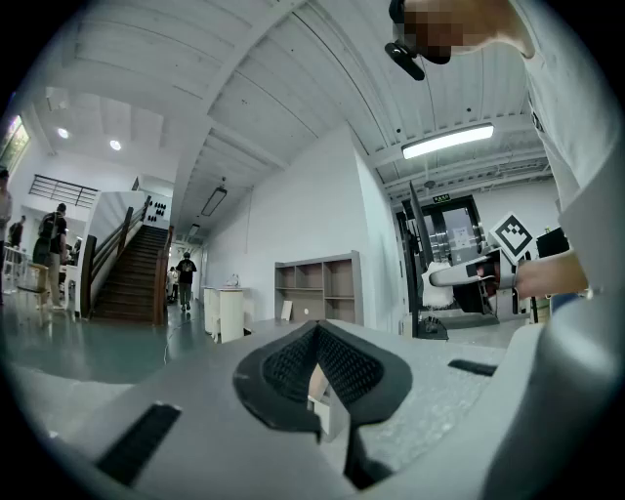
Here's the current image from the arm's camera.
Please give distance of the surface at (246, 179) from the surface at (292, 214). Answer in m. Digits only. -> 1.45
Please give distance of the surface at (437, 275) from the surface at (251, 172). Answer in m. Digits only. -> 2.77
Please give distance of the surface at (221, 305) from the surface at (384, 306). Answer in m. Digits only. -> 1.78
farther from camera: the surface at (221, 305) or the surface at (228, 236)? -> surface at (228, 236)
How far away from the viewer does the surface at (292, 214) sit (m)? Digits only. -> 1.71
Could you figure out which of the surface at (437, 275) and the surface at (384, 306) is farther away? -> surface at (384, 306)
